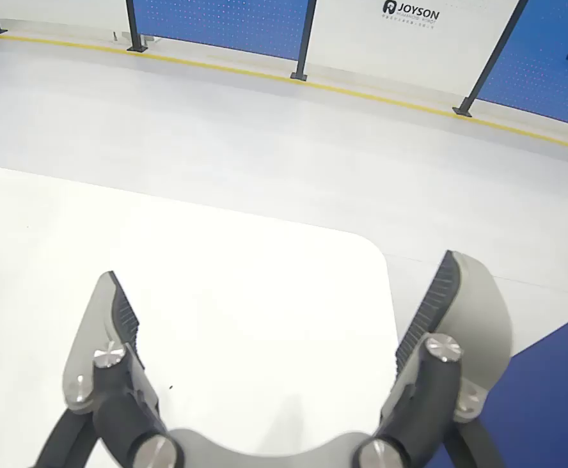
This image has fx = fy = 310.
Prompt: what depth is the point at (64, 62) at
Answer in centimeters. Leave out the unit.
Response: 236.4

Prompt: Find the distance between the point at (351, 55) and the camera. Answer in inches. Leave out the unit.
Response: 104.6

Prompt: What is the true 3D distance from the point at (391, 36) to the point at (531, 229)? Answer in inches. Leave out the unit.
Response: 70.7

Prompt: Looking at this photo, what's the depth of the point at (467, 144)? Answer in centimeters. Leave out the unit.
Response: 244.0

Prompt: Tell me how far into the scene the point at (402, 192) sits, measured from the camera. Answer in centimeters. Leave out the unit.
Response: 184.2

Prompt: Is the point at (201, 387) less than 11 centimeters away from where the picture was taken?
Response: Nope.

